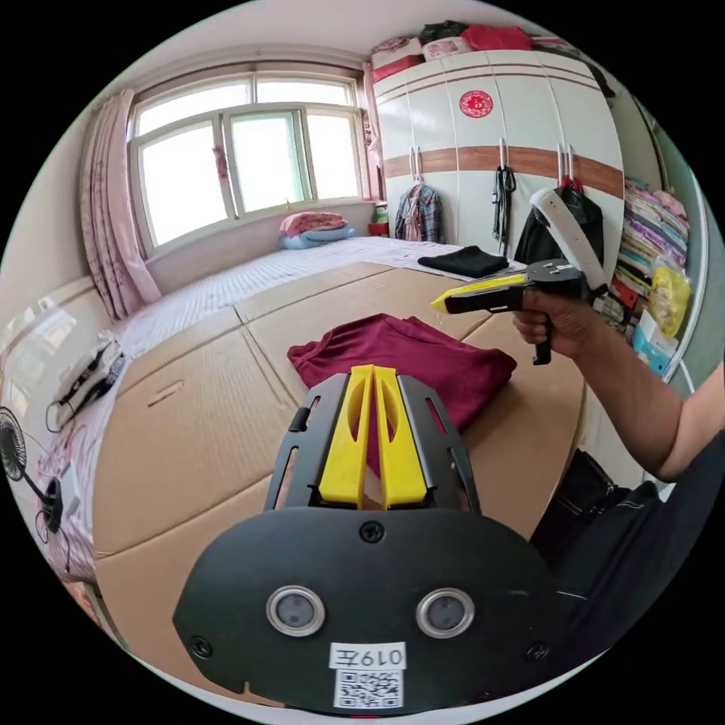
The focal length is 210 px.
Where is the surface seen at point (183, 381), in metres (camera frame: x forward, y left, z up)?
(0.495, 0.546, -0.041)

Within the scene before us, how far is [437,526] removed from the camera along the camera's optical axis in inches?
1.92

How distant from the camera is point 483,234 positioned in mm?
2020

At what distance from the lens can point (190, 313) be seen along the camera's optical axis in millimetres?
1109

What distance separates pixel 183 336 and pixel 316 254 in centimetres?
143.5

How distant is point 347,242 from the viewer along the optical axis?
221.0 cm

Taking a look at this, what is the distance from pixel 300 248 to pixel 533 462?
8.820 ft

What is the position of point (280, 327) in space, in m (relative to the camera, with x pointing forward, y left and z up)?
(0.663, 0.283, 0.134)

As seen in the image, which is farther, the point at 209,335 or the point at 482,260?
the point at 482,260

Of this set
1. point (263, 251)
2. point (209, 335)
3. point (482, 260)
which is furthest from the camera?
point (263, 251)

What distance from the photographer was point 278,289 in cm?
101.1

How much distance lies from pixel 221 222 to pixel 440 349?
10.282ft

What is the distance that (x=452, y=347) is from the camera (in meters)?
0.412

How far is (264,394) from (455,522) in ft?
1.459

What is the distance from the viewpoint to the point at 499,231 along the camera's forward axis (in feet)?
5.990

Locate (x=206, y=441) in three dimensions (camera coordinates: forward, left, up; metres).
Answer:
(0.331, 0.311, -0.143)

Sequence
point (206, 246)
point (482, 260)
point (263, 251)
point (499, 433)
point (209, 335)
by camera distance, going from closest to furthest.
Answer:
1. point (499, 433)
2. point (209, 335)
3. point (482, 260)
4. point (206, 246)
5. point (263, 251)

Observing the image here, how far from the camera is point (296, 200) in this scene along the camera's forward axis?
8.492ft

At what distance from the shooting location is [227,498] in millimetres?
248

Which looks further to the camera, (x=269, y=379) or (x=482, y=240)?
(x=482, y=240)

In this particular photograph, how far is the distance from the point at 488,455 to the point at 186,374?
788 mm

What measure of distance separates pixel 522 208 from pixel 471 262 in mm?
1559
